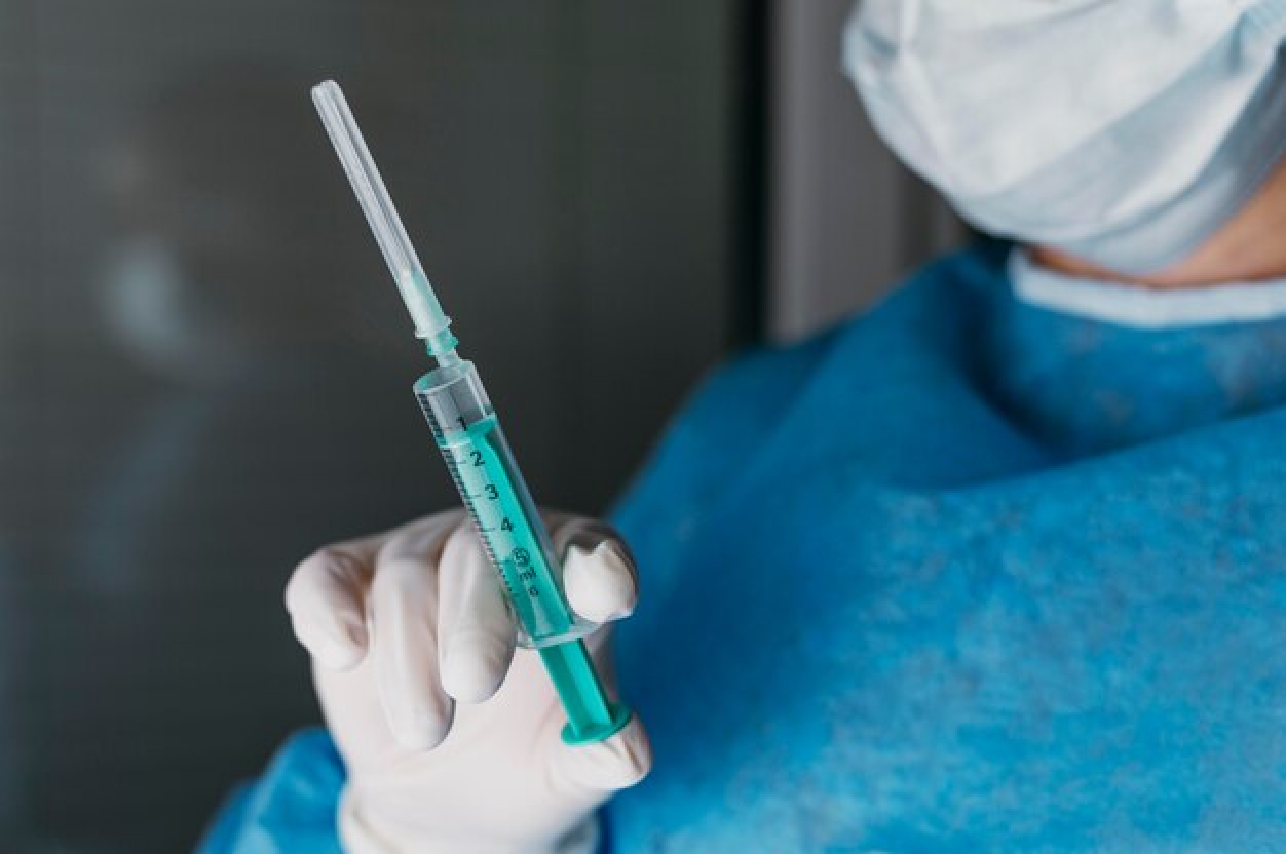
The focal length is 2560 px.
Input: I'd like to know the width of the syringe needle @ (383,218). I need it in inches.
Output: 0.2
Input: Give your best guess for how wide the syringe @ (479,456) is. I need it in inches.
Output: 0.5
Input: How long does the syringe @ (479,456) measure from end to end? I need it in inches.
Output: 5.9
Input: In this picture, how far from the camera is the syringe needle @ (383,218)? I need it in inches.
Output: 20.7
